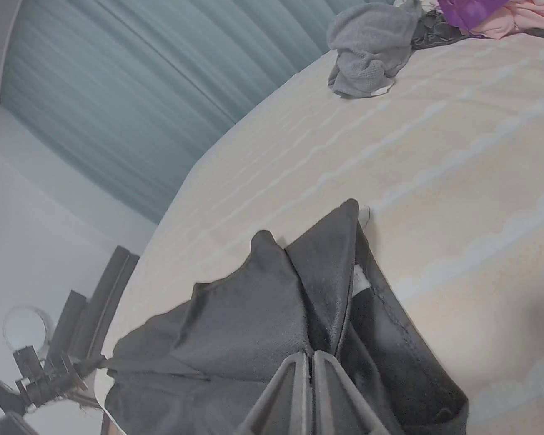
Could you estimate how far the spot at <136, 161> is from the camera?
192.2cm.

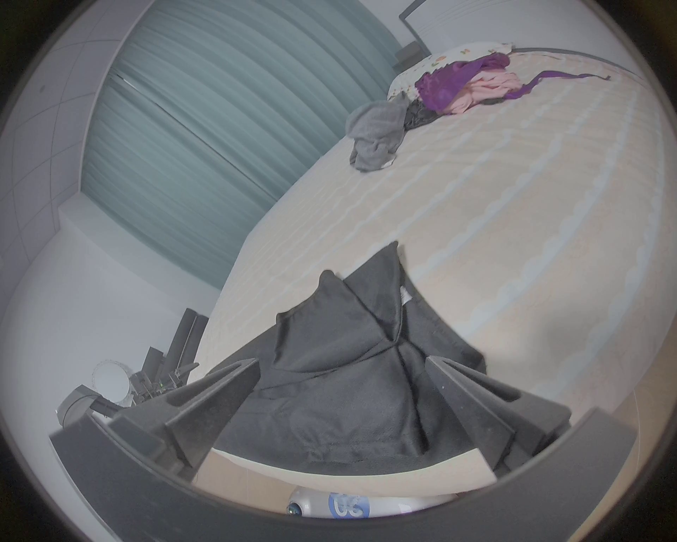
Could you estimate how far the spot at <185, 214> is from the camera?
155.2cm.

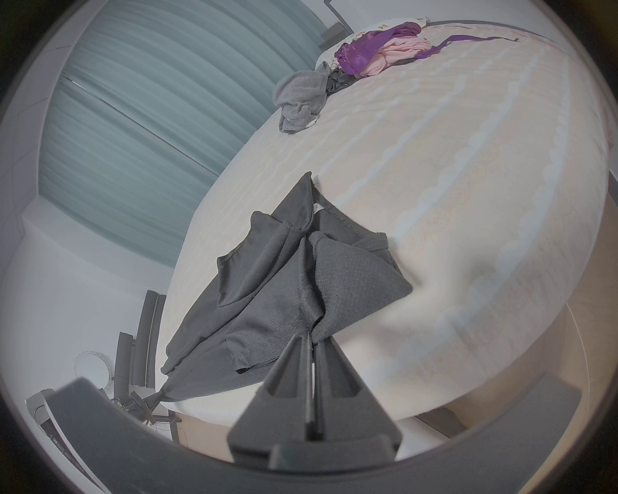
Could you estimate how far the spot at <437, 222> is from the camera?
10.6cm.

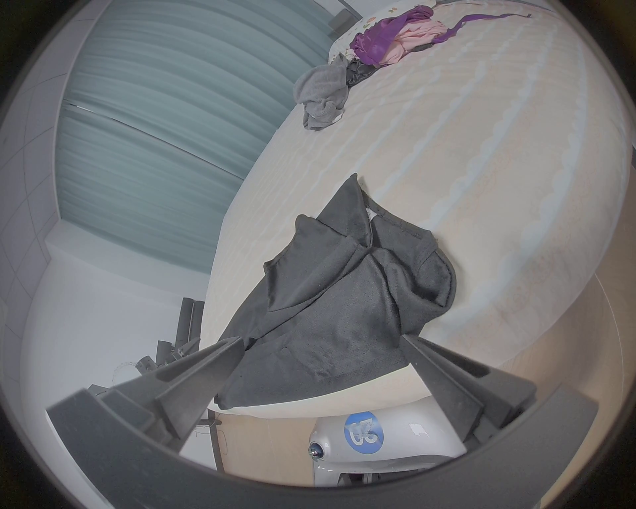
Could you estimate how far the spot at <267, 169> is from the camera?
70.7cm.

